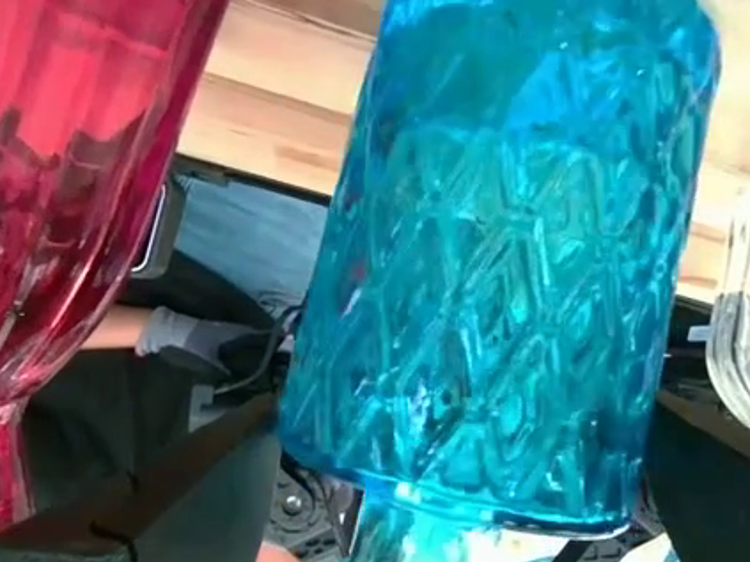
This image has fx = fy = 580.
The side of the gripper that the red vase near [9, 103] is on is the left.
In the end effector frame, the vertical misalignment between the approach axis and the red vase near [9, 103] is 0.056 meters up.
Measured from the camera, the teal diamond-patterned vase near [483, 344] is 0.082 meters away.
To face the teal diamond-patterned vase near [483, 344] head-on, the hand should translate 0.001 meters to the right and 0.024 meters up.
